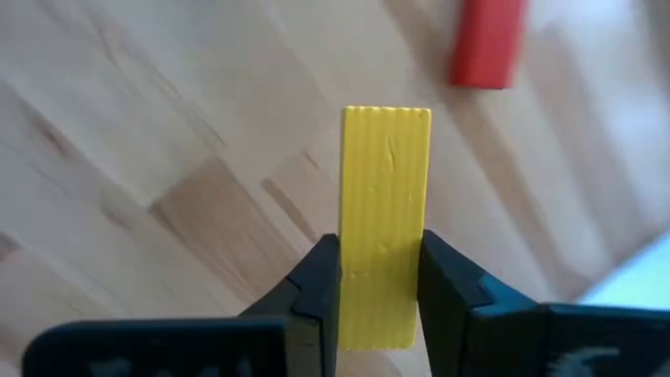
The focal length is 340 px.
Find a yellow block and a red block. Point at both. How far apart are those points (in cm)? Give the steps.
Yellow block: at (387, 131), depth ≈ 8.6 cm
Red block: at (492, 21), depth ≈ 15.2 cm
Offset across the image ≈ 8.4 cm
Depth offset = 15.2 - 8.6 = 6.6 cm
Distance = √(offset across the image² + depth offset²) = √(8.4² + 6.6²) = 10.7 cm
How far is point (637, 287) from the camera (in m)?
0.246
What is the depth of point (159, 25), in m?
0.136
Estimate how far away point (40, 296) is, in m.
0.149
